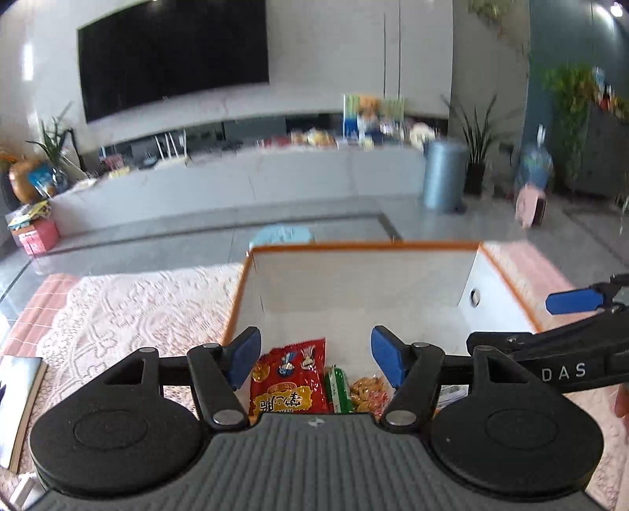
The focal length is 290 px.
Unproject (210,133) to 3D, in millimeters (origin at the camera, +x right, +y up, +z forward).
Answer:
(-641, 785, 1563)

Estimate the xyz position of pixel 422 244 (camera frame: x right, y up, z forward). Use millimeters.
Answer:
(126, 23, 332)

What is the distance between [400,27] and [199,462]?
196.3 cm

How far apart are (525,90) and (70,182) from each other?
3352 millimetres

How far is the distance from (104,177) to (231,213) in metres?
0.909

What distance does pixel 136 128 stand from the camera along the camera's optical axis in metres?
1.440

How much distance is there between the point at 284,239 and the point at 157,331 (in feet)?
2.338

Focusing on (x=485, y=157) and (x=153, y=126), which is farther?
(x=485, y=157)

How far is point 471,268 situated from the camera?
35.3 cm

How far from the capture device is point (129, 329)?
0.372 metres

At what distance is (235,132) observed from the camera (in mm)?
1604

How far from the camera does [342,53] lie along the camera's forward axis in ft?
4.461

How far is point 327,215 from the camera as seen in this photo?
1520mm

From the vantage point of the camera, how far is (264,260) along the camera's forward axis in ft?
1.122

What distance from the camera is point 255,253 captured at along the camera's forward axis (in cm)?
33.7

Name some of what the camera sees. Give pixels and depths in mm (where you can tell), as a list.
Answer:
- orange snack bag (368, 388): 281 mm
- long white counter (235, 181): 1517 mm
- green sausage stick (339, 388): 265 mm
- book (17, 397)
- red packet (290, 378): 287 mm
- lace cloth (130, 302)

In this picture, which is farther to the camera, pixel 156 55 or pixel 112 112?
pixel 112 112
